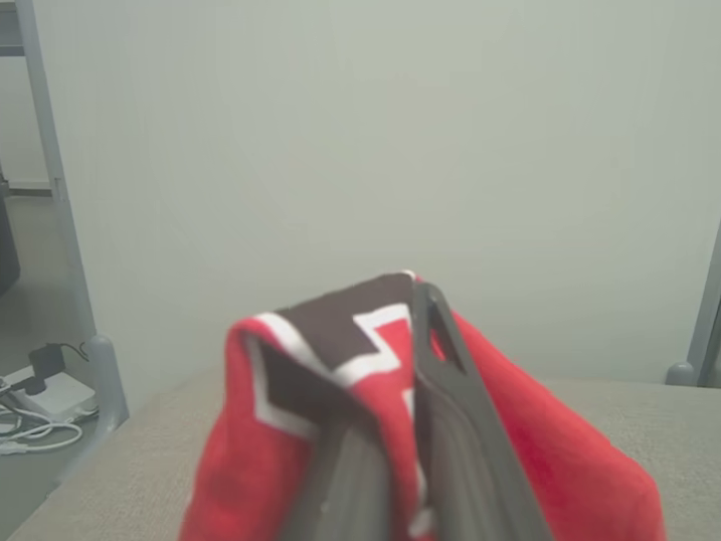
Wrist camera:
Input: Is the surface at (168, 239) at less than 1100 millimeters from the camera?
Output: yep
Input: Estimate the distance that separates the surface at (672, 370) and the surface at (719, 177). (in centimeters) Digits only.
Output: 31.3
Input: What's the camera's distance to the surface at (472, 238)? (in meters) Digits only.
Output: 0.718
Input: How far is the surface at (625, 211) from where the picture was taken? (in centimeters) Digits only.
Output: 66.7
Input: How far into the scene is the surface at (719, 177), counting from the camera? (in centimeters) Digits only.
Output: 62.7
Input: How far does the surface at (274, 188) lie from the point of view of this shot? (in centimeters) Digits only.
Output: 73.9
